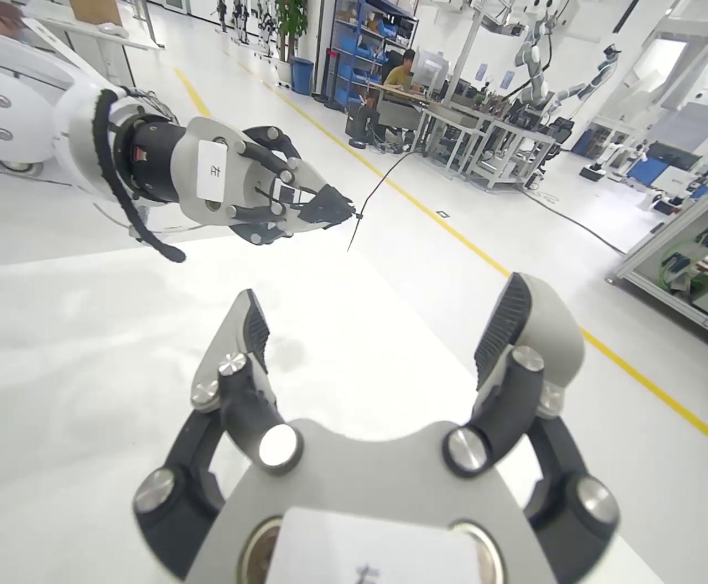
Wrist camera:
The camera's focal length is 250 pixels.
measured depth of the surface at (656, 27) (m): 3.96
Euclidean the surface at (586, 160)–the surface at (327, 417) (m): 7.89
the surface at (656, 27) ↔ the surface at (205, 23) distance (m): 8.49
more distant of the surface at (586, 160) / the surface at (323, 399): surface at (586, 160)
d(the surface at (453, 533), the surface at (575, 36)) (m): 7.02
the surface at (327, 417) distance from lens (m): 0.31
